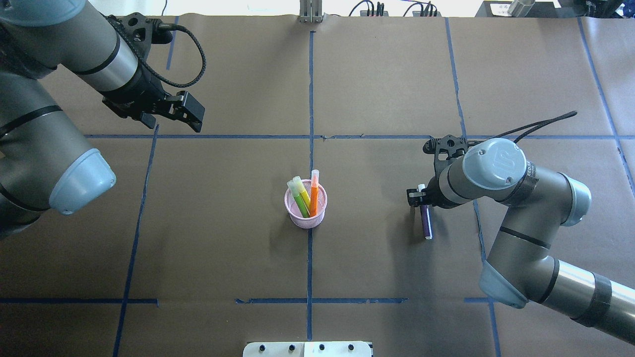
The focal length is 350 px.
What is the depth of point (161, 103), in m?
0.535
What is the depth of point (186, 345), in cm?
72.1
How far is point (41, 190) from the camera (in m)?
0.384
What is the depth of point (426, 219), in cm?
81.2
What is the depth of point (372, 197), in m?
0.842
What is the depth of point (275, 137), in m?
0.895
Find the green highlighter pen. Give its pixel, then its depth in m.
(291, 186), 0.736 m
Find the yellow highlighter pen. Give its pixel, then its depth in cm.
(301, 187), 75.0 cm
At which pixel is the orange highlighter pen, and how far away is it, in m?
(314, 184), 0.741 m
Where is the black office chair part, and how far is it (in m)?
(591, 8), 1.170 m
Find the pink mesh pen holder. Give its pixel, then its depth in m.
(306, 183), 0.758 m
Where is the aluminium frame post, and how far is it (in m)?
(310, 11), 0.992 m
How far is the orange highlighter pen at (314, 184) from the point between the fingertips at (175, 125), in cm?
29.4
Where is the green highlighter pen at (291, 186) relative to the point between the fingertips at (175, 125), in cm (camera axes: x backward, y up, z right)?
-9.7, -11.4, 20.6
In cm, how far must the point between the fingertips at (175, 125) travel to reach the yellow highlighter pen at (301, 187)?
27.7
